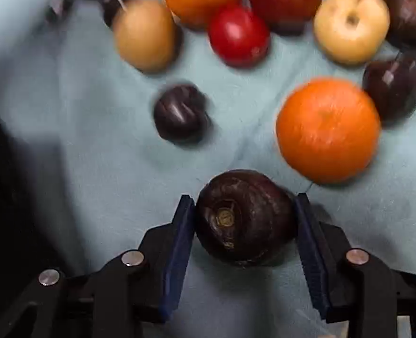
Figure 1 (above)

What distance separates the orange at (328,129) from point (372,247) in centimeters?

approximately 7 centimeters

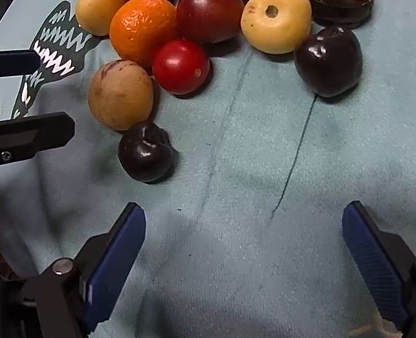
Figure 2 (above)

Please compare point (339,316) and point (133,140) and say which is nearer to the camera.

point (339,316)

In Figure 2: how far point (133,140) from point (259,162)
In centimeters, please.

approximately 7 centimeters

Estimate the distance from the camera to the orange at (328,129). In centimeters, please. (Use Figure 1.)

approximately 10 centimeters

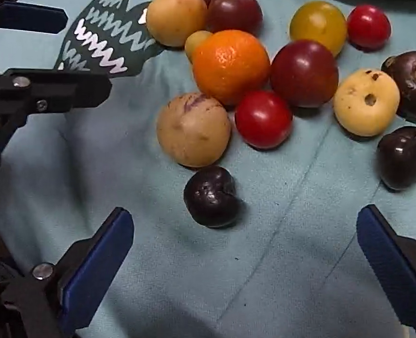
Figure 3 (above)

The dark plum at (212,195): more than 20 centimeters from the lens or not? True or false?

false

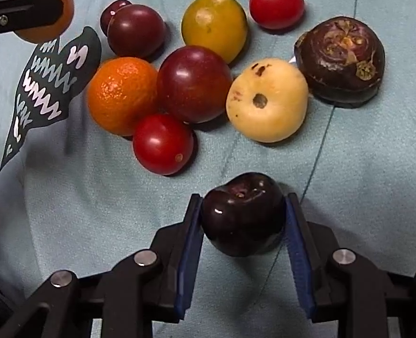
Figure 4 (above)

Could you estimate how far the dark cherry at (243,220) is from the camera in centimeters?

approximately 10 centimeters

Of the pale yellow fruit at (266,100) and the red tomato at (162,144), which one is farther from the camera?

the red tomato

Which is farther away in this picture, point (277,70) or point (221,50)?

point (221,50)

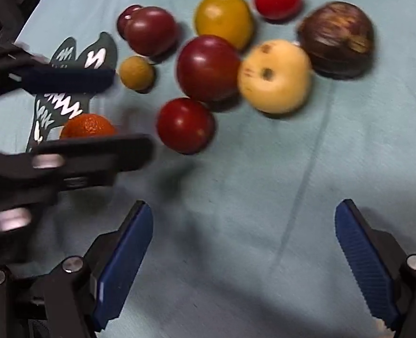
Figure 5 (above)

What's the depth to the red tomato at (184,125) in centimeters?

approximately 16 centimeters

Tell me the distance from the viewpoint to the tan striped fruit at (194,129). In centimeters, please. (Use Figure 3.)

approximately 15 centimeters

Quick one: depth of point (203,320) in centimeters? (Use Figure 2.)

approximately 13 centimeters

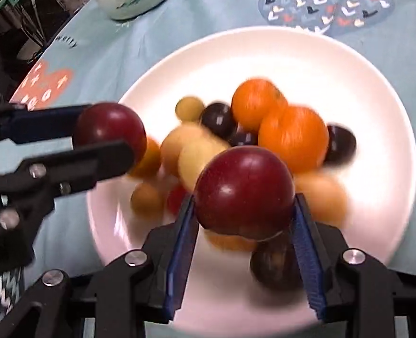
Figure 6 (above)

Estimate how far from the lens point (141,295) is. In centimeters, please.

approximately 7 centimeters

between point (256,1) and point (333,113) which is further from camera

point (256,1)

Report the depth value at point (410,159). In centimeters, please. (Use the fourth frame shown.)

approximately 11 centimeters

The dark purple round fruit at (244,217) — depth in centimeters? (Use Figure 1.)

approximately 11 centimeters

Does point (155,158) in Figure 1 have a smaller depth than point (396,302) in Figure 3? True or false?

false

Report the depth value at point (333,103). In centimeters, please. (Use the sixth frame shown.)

approximately 21 centimeters

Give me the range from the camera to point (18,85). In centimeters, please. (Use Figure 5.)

approximately 13 centimeters

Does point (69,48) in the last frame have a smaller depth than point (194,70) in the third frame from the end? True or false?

false

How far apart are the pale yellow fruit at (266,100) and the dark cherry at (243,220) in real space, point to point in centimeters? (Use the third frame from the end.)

approximately 5 centimeters

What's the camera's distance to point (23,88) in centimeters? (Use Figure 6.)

approximately 40 centimeters

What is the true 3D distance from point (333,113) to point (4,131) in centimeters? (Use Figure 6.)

approximately 23 centimeters

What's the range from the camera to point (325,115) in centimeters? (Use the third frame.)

approximately 16 centimeters

